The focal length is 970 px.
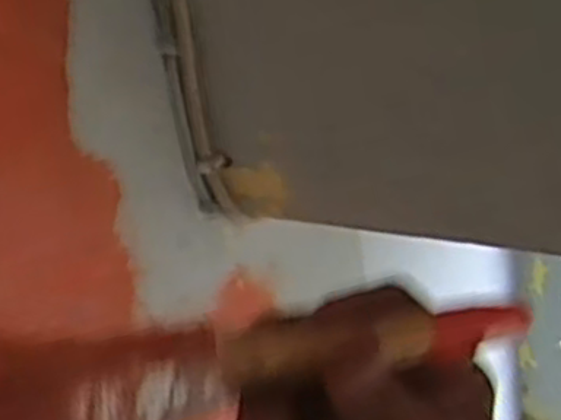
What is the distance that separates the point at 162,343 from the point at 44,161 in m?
0.237

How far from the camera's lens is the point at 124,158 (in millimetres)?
589

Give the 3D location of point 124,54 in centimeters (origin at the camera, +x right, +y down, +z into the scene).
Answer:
(-9.0, -9.1, 56.9)

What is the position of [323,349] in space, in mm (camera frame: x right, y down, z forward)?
(14, 45, 309)

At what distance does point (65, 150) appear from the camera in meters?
0.511

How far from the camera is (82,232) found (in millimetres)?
537

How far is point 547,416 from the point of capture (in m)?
1.620

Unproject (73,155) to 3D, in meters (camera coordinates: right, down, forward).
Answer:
(-0.109, -0.029, 0.518)

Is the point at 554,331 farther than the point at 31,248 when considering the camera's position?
Yes

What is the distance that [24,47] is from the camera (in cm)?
47.5

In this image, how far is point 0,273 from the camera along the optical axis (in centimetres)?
49.1

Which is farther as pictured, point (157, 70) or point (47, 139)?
point (157, 70)

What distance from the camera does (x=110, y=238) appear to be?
55.5 centimetres

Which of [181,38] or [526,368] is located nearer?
[181,38]

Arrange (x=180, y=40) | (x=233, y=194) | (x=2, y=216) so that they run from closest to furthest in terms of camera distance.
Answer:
(x=2, y=216), (x=180, y=40), (x=233, y=194)

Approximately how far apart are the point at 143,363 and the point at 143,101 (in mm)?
314

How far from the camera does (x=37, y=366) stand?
0.282 m

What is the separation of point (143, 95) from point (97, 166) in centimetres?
6.5

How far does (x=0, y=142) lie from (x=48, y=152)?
0.109 ft

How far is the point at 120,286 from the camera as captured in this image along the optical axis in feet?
1.864

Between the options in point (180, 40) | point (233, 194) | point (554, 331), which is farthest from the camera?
point (554, 331)

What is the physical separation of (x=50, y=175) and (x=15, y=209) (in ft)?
0.090

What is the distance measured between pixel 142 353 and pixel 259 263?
1.424 ft
